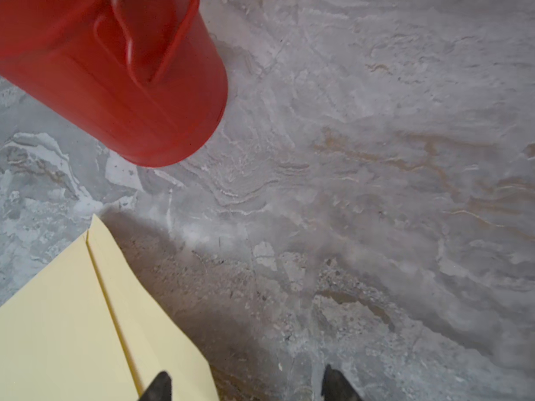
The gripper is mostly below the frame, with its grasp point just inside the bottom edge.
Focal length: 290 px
* **the yellow envelope at 64,349 from gripper fingertips:** 15 cm.
